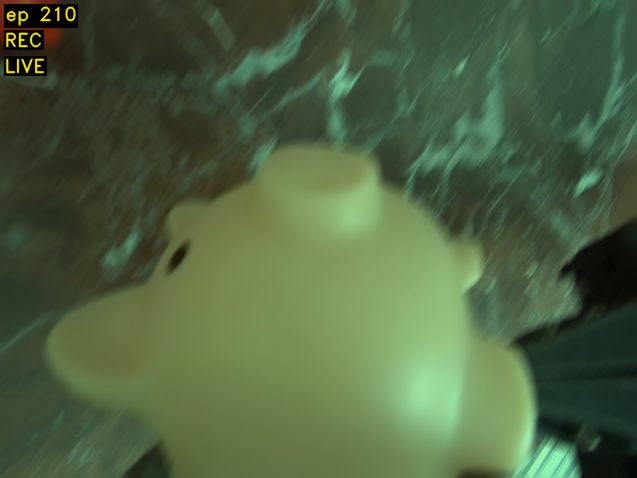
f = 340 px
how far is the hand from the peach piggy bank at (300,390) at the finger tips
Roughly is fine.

0.04 m

